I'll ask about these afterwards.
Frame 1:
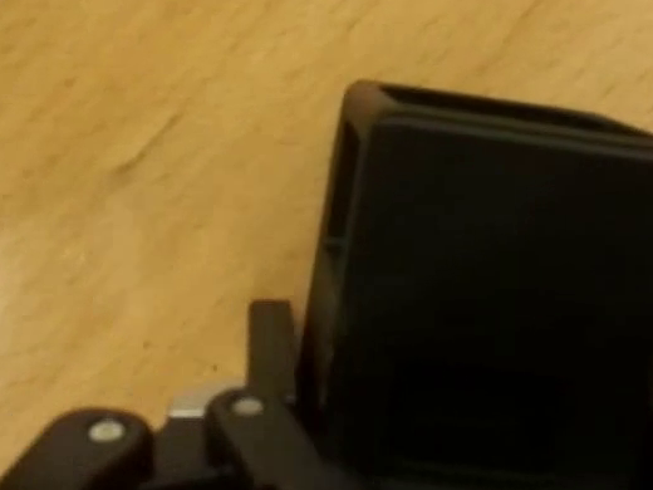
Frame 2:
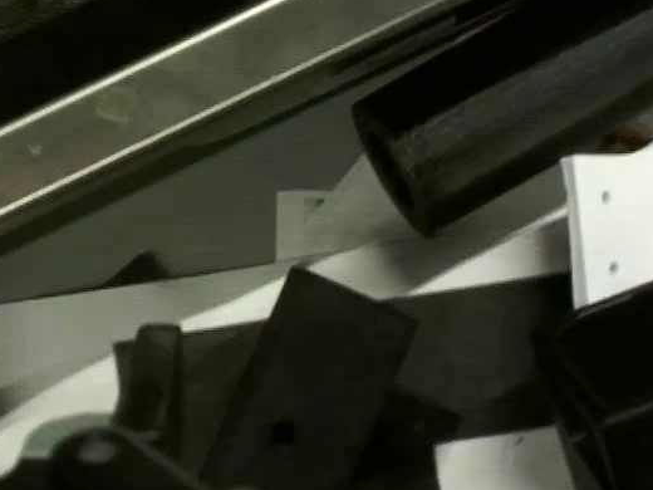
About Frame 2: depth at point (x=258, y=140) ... 10.2 in
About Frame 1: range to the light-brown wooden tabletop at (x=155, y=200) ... 6.4 in
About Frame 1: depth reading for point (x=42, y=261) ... 6.5 in
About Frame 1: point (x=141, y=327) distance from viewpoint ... 6.6 in
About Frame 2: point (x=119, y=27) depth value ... 35.5 in
